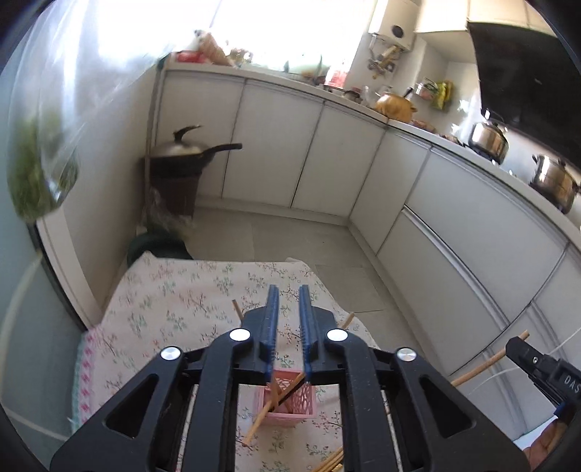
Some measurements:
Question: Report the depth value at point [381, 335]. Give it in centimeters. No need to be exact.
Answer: Depth: 81 centimeters.

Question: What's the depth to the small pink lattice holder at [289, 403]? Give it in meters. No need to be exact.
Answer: 0.29 meters.

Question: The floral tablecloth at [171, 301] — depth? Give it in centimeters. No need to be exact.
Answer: Roughly 40 centimeters.

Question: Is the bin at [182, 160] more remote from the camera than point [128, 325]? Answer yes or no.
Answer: yes

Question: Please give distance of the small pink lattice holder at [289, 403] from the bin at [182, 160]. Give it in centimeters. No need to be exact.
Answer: roughly 81 centimeters

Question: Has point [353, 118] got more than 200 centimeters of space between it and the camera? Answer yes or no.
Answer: no

